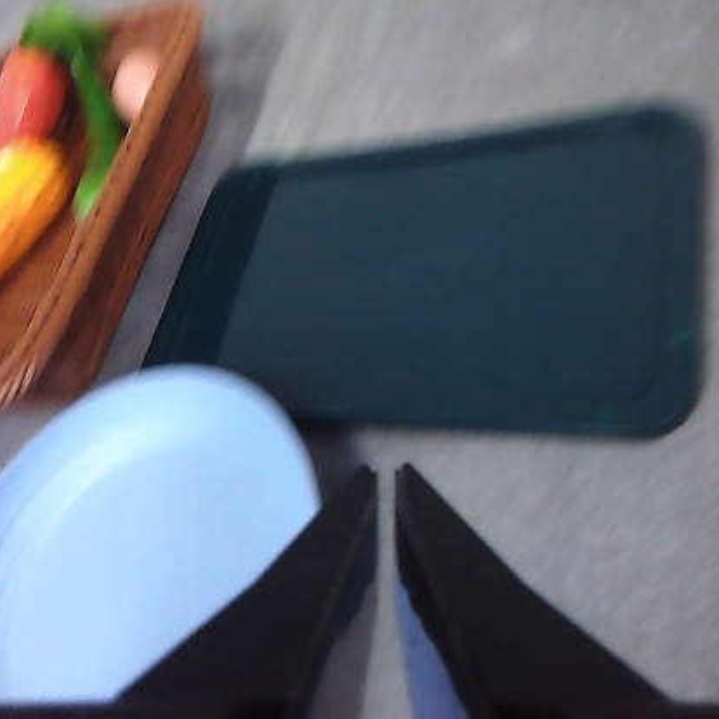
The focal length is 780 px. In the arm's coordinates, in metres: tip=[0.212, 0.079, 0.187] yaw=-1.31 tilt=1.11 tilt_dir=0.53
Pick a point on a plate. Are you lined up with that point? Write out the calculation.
Plate: pixel (162, 492)
Spot straight below the gripper: (639, 701)
Gap right in the picture: about -0.196 m
Gap up in the picture: about 0.102 m
Picture right, in the arm's axes = (cos(yaw), sin(yaw)) = (cos(-1.31), sin(-1.31)) = (0.258, -0.966)
Picture up, in the arm's axes = (-sin(yaw), cos(yaw)) = (0.966, 0.258)
Move = gap right * picture right + gap up * picture up = -0.196 * (0.258, -0.966) + 0.102 * (0.966, 0.258) = (0.048, 0.216) m
Goal = tip + move = (0.212, 0.079) + (0.048, 0.216) = (0.260, 0.295) m
Distance to move = sqrt(0.048^2 + 0.216^2) = 0.221 m
Lined up (within 0.02 m)? 0.221 >= 0.02, so no
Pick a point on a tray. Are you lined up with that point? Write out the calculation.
Tray: pixel (33, 341)
Spot straight below the gripper: (639, 701)
Gap right in the picture: about -0.232 m
Gap up in the picture: about 0.159 m
Picture right, in the arm's axes = (cos(yaw), sin(yaw)) = (cos(-1.31), sin(-1.31)) = (0.258, -0.966)
Picture up, in the arm's axes = (-sin(yaw), cos(yaw)) = (0.966, 0.258)
Move = gap right * picture right + gap up * picture up = -0.232 * (0.258, -0.966) + 0.159 * (0.966, 0.258) = (0.094, 0.265) m
Goal = tip + move = (0.212, 0.079) + (0.094, 0.265) = (0.306, 0.344) m
Distance to move = sqrt(0.094^2 + 0.265^2) = 0.281 m
Lined up (within 0.02 m)? 0.281 >= 0.02, so no
